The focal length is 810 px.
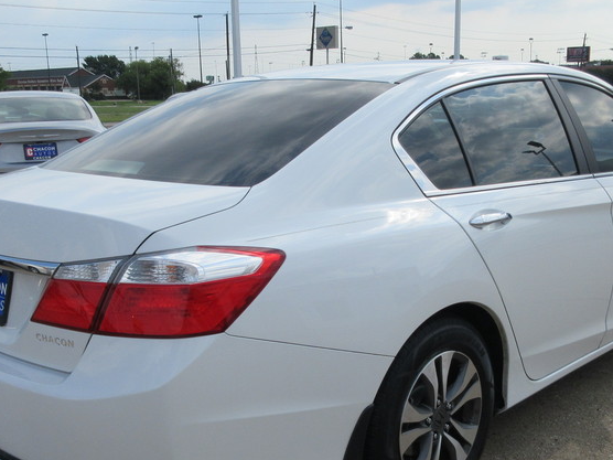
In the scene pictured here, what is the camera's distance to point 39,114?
9.99m

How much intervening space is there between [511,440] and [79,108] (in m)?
8.27

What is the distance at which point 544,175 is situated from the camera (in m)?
3.37

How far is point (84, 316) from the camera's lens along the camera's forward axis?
2.21 meters

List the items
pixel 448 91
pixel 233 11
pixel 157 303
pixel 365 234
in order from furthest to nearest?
pixel 233 11 → pixel 448 91 → pixel 365 234 → pixel 157 303

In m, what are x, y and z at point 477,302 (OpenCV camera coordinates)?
(0.61, 0.26, 2.83)

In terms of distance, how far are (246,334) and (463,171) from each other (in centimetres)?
126

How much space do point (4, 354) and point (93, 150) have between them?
1135mm

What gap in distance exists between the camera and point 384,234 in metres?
2.56

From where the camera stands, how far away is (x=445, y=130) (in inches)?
120

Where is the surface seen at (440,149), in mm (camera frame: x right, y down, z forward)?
(497, -297, 2993)

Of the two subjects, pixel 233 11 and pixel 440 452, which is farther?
pixel 233 11

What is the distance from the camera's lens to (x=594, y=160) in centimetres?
370

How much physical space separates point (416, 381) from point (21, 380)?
122 centimetres

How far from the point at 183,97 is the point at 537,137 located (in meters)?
1.58

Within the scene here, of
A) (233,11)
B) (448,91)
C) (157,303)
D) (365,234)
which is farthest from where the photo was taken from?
(233,11)

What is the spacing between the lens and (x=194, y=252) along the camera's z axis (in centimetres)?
219

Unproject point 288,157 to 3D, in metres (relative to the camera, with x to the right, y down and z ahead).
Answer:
(-0.06, -0.24, 2.66)

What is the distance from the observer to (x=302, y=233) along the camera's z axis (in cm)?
239

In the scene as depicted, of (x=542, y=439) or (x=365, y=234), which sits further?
(x=542, y=439)

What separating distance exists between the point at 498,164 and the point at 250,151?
1044 millimetres

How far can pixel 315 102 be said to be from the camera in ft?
10.1

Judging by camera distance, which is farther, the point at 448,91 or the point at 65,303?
the point at 448,91
